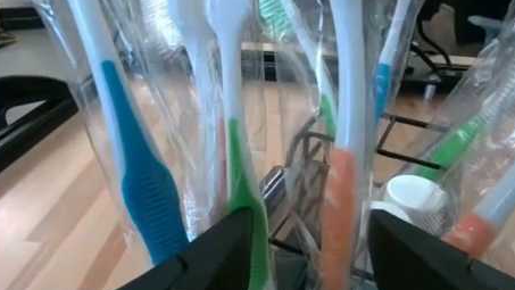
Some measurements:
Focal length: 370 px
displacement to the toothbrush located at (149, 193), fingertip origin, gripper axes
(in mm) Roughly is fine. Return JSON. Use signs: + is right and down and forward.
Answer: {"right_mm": -43, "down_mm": -18, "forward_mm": -12}
